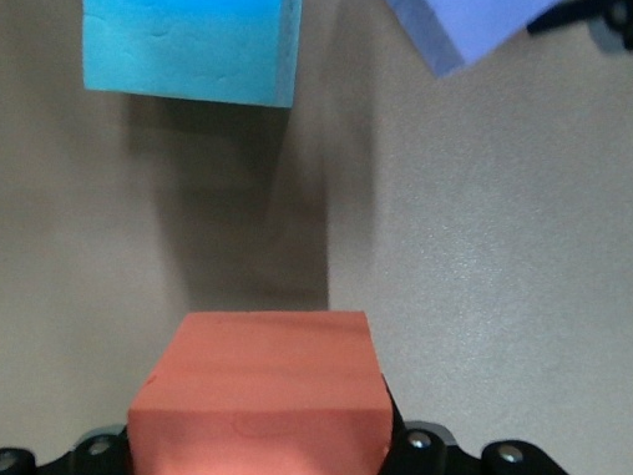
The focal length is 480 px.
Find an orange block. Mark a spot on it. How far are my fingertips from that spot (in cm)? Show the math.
Where the fingertips would meet: pixel (274, 390), depth ≈ 16.4 cm
Orange block: pixel (259, 413), depth ≈ 10.6 cm
Ahead = object depth - fingertip depth = 10.6 - 16.4 = -5.8 cm
Right of the fingertips ≈ 0.1 cm
Down from the fingertips ≈ -1.6 cm
Straight-line distance = √(ahead² + right² + down²) = √((-5.8)² + 0.1² + (-1.6)²) = 6.0 cm
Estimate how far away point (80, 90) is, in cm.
20.9
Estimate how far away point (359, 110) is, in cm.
20.1
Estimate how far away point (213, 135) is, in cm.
20.8
